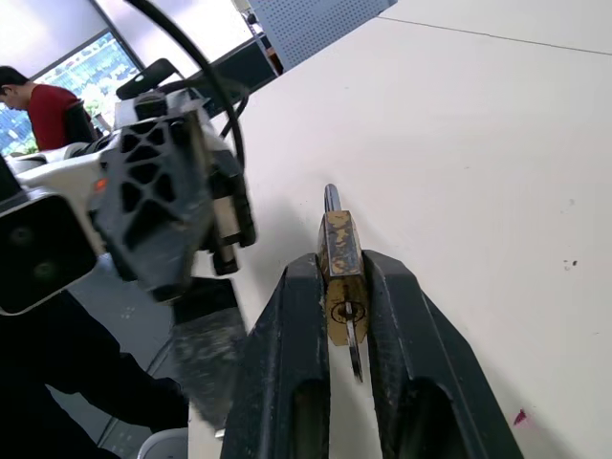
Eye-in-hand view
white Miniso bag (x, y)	White Miniso bag not found.
